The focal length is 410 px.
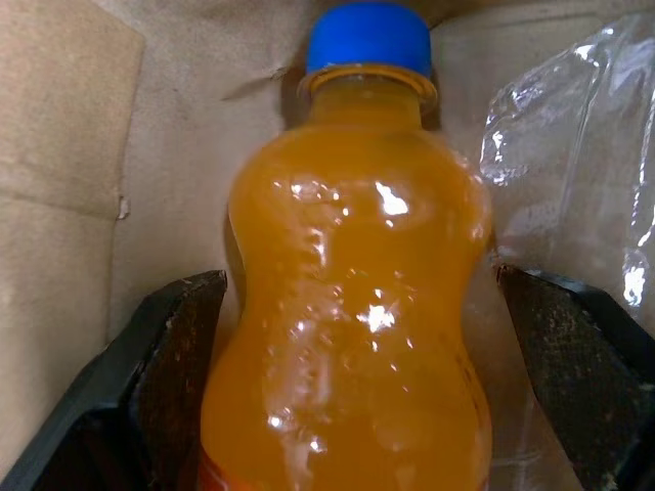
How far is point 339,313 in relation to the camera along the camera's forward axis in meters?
0.07

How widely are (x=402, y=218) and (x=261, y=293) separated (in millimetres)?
32

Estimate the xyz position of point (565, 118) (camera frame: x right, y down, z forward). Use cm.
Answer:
(5.9, -3.1, 9.8)

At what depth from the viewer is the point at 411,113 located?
0.282 feet

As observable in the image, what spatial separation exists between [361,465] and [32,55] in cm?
9.5

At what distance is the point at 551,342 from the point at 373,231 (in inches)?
1.68

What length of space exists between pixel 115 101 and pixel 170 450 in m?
0.07

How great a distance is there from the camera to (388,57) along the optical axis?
0.269 ft

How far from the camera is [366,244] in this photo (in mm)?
76

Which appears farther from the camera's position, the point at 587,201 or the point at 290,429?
the point at 587,201

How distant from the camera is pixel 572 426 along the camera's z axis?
0.07 meters

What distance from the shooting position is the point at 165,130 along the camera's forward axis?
0.325ft

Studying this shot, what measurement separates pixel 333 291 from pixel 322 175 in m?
0.02

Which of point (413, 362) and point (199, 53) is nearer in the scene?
point (413, 362)

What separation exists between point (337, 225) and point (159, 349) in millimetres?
37

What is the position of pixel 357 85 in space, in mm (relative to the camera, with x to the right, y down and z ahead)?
(7, -33, 83)

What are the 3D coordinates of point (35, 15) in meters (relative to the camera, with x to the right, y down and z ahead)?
(-0.054, -0.043, 0.075)

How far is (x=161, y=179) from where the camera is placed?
9.4 centimetres

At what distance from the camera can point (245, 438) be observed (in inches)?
2.83

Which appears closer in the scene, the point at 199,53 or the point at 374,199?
the point at 374,199

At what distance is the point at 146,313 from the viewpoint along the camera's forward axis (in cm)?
7.2
